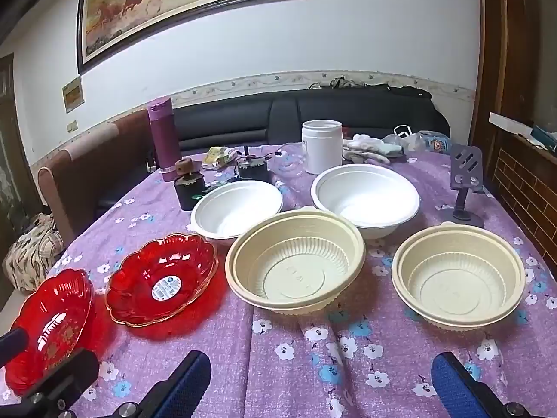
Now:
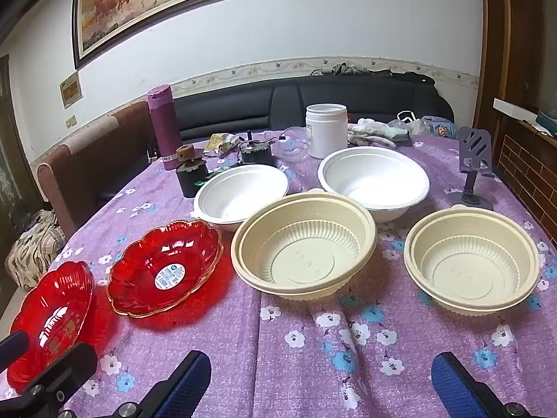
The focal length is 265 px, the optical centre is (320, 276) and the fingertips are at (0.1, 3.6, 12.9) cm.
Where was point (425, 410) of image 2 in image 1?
out of view
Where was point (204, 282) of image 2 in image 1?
[200, 294]
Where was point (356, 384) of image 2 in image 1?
[342, 395]
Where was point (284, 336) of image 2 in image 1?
[275, 348]
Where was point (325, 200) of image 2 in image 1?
[317, 217]
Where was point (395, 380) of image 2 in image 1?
[380, 392]
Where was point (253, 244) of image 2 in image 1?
[247, 259]
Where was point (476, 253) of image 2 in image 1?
[464, 269]
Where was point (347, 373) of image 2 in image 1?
[333, 385]
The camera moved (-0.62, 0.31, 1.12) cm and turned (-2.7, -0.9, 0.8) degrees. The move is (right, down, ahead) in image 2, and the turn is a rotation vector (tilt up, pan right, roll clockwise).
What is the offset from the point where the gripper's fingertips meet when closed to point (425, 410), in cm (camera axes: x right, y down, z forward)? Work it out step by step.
In image 1: out of view, so can't triangulate
Estimated depth ~ 18.2 cm
Right of the camera ~ 8.5 cm
Down from the camera ~ 10.9 cm
Offset = (right, down, depth) - fingertips = (8.5, 10.9, 18.2) - (0.1, 3.6, 12.9) = (8.4, 7.3, 5.3) cm
Between the fingers? no
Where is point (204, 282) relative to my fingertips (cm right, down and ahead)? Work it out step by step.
In image 1: (200, 294)
Lens distortion: small
Corrected for the turn = (200, 294) rotated by (2.7, 0.9, -0.8) degrees = (205, 283)
Shift in x = 205 - 204 = 1 px, too small to triangulate
Estimated depth ~ 25.3 cm
Right of the camera ~ -11.8 cm
Down from the camera ~ 0.6 cm
Offset = (right, down, depth) - fingertips = (-11.8, 0.6, 25.3) - (0.1, 3.6, 12.9) = (-11.9, -3.0, 12.4) cm
Between the fingers? no
